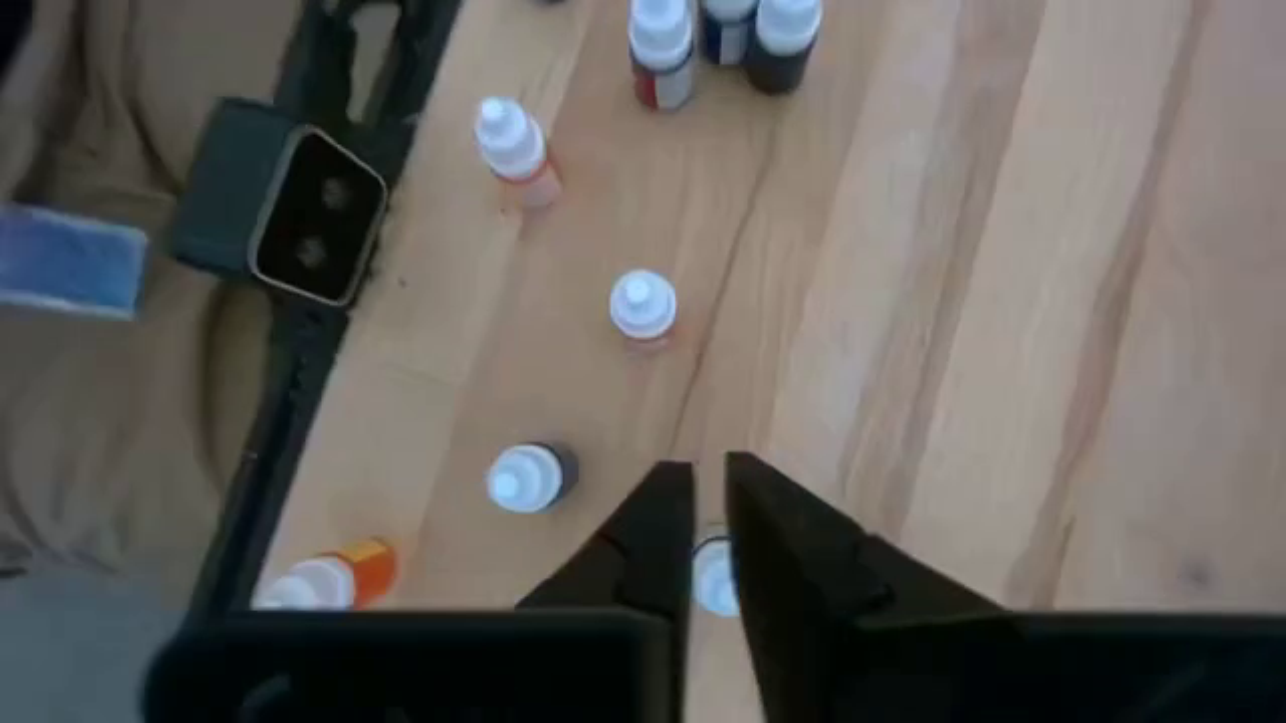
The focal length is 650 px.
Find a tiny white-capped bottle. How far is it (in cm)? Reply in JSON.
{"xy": [507, 131], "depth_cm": 16.9}
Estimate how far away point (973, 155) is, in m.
0.203
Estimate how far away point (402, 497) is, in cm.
20.4
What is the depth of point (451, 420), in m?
0.205
